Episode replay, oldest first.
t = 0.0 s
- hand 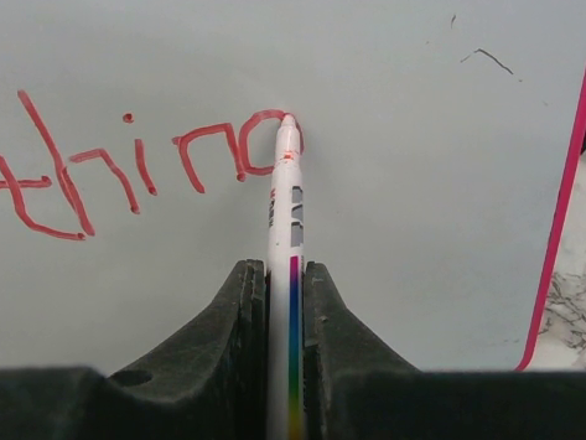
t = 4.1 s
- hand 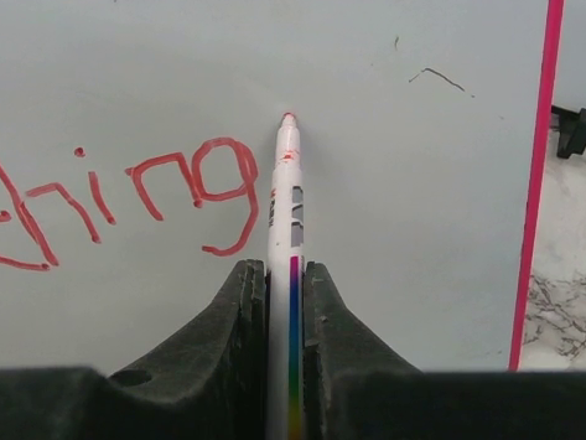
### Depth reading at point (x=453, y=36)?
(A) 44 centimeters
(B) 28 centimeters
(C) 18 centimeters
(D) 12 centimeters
C

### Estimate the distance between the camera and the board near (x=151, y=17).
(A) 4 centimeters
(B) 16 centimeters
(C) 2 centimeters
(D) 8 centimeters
B

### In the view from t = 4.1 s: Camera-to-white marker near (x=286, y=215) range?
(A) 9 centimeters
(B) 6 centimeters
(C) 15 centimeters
C

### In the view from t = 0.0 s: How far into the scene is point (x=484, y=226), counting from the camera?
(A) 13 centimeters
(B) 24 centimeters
B

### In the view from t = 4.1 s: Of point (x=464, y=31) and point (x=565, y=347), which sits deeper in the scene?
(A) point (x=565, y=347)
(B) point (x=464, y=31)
A

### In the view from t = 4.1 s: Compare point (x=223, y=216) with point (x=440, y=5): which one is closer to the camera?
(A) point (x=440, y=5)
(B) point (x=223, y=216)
A

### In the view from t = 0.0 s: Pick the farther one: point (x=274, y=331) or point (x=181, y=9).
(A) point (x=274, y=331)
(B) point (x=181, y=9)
B

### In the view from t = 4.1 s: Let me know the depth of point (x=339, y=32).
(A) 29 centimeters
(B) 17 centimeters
B

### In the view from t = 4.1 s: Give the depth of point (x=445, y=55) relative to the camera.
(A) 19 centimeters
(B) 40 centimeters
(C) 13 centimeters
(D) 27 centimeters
A

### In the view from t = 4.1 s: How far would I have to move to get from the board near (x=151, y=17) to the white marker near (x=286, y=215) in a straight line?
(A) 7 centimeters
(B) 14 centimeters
A

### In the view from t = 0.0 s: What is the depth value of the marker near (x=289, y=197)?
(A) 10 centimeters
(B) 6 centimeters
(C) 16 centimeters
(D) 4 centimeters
C

